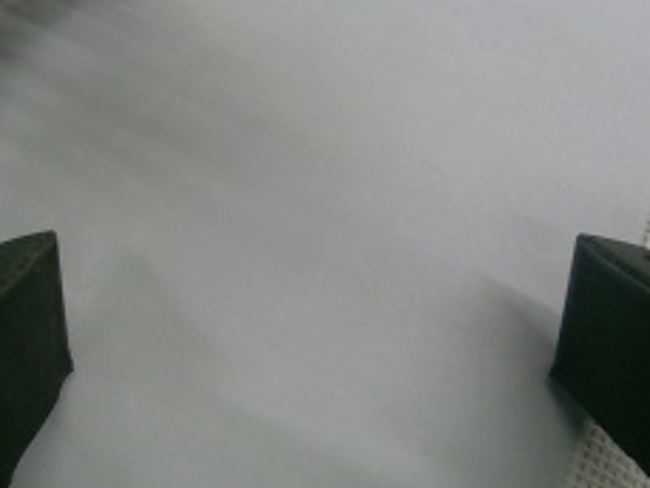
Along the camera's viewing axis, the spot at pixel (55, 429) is 9.1 cm out.
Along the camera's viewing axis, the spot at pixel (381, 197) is 12.2 cm out.
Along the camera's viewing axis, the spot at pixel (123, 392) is 9.9 cm out.
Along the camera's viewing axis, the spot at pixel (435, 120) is 13.1 cm out.
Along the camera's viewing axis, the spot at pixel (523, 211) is 12.3 cm out.
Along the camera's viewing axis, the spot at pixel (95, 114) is 12.2 cm out.
